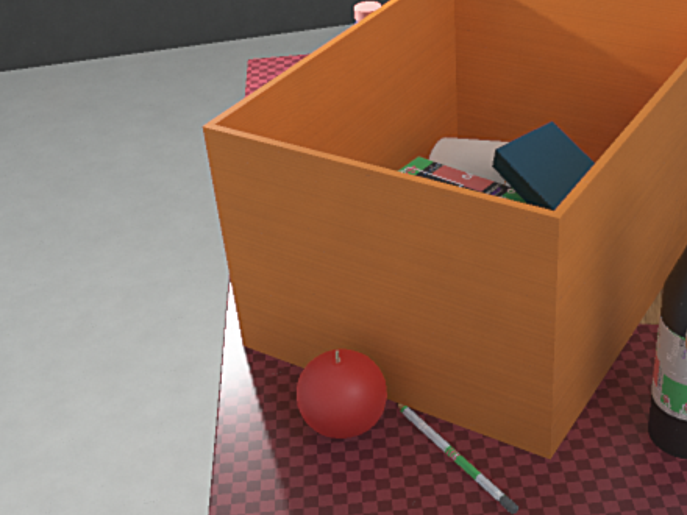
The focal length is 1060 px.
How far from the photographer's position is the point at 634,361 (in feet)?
2.931

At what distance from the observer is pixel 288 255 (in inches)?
33.71

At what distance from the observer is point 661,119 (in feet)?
2.707

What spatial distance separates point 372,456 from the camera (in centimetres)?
83.0

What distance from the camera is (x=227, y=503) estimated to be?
0.803 m

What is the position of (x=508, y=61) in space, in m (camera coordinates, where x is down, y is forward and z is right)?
(-0.206, 1.113, 0.173)

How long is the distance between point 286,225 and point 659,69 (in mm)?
425

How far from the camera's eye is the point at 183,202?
2810mm

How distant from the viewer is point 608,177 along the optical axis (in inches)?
29.48

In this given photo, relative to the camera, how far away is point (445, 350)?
2.660 ft

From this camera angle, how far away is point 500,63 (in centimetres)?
112.0

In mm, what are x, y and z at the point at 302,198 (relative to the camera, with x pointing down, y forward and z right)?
(-45, 812, -31)

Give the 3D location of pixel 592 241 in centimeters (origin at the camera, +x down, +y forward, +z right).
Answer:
(-1.2, 75.7, 17.9)
